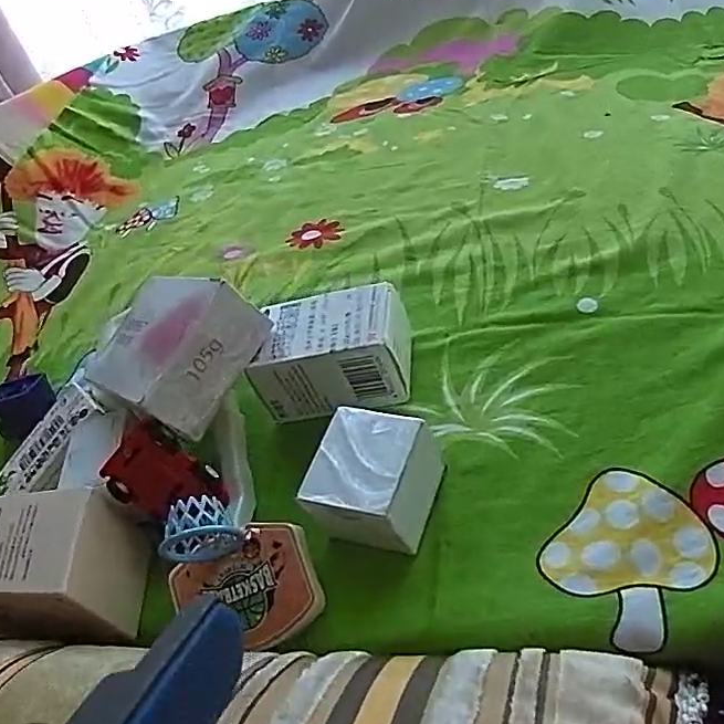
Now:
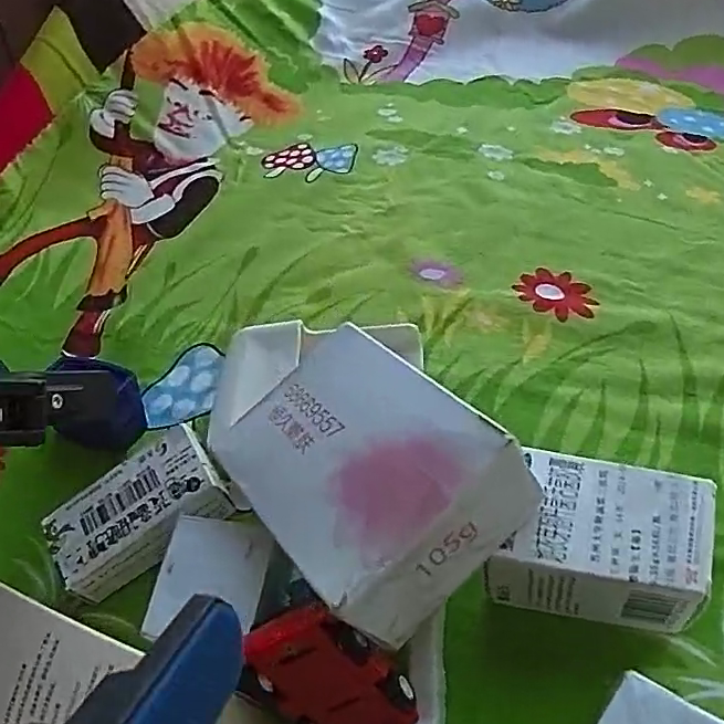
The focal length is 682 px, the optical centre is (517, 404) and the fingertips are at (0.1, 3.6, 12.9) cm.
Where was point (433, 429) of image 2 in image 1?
[187, 298]
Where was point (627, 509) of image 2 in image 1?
[329, 315]
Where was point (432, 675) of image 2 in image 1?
[236, 468]
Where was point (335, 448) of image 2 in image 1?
[142, 334]
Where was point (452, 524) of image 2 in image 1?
[201, 340]
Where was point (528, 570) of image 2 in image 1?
[272, 372]
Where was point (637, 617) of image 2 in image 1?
[366, 392]
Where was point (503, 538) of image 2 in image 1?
[250, 354]
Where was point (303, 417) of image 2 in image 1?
[128, 330]
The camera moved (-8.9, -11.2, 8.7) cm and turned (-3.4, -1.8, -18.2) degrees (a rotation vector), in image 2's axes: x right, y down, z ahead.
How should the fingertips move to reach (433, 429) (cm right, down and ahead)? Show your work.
Same point in image 1: (187, 298)
Lens distortion: too large to triangulate
Depth by eye ≈ 18.6 cm
Right of the camera = (x − centre x) × depth / focal length = (433 − 517) × 18.6 / 682 = -2.3 cm
Down from the camera = (y − centre y) × depth / focal length = (429 − 404) × 18.6 / 682 = 0.7 cm
From the fingertips = (right, down, depth) − fingertips = (-2.3, 0.7, 18.6) − (0.1, 3.6, 12.9) = (-2.4, -2.9, 5.7) cm
Is that point where the fingertips would close? no
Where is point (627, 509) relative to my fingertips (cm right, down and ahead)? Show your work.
Same point in image 1: (329, 315)
Lens distortion: small
Corrected for the turn = (329, 315) rotated by (3.4, 1.8, 18.2) degrees = (393, 224)
Shift in y = 224 − 509 = -285 px
Pixels from centre = 224 − 404 = -180 px
Depth = (focal length × move down − pixels from centre × move ahead) / shift = (682 × (-11.2) − (-180) × 8.7) / (-285) = (-7638.4 − (-1566)) / (-285) = -6072.4 / (-285) = 21.3 cm
Right of the camera = (x − centre x) × depth / focal length = (627 − 517) × 21.3 / 682 = 3.4 cm
Down from the camera = (y − centre y) × depth / focal length = (509 − 404) × 21.3 / 682 = 3.3 cm
From the fingertips = (right, down, depth) − fingertips = (3.4, 3.3, 21.3) − (0.1, 3.6, 12.9) = (3.3, -0.3, 8.4) cm
Is that point where the fingertips would close? no
